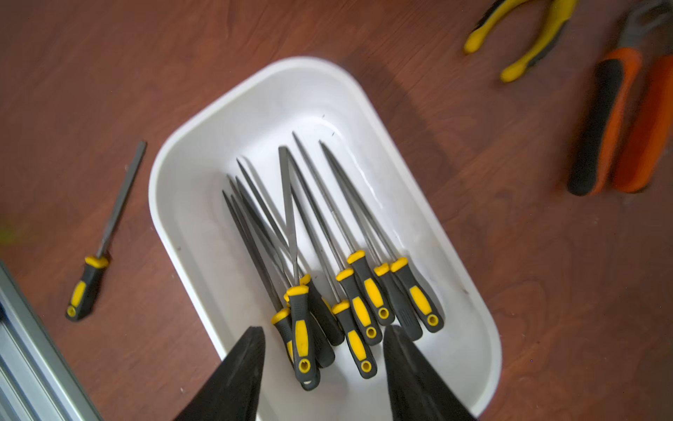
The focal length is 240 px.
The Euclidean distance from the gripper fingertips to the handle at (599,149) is 9.4 in.
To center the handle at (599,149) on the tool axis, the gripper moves 8.0 in to the right and 1.8 in up.
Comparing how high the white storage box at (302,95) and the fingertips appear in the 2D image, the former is higher.
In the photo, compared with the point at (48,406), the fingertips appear higher.
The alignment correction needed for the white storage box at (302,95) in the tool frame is 0.8 in to the left and 3.1 in up.
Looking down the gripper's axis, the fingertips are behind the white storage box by 5.5 in.
